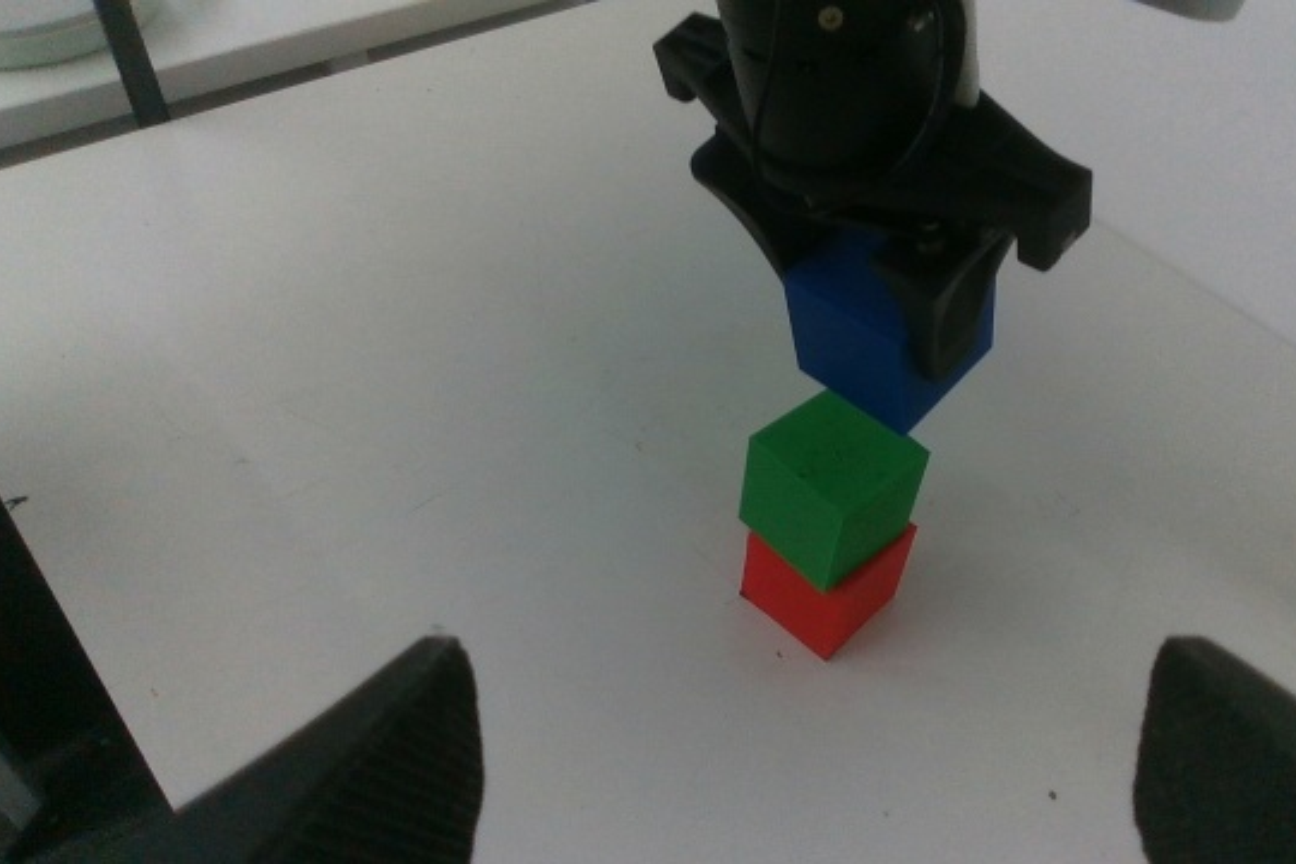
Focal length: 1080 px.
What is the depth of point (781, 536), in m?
0.419
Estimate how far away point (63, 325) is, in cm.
53.7
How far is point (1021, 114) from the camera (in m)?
0.703
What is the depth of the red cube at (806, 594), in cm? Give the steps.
Physical size ≈ 6.4 cm
Opposite edges: (747, 598), (896, 589)
Apparent size = √((896 - 747)² + (598 - 589)²) = 149 px
Distance = focal length × physical size / apparent size = 1080 × 6.4 / 149 = 46.4 cm
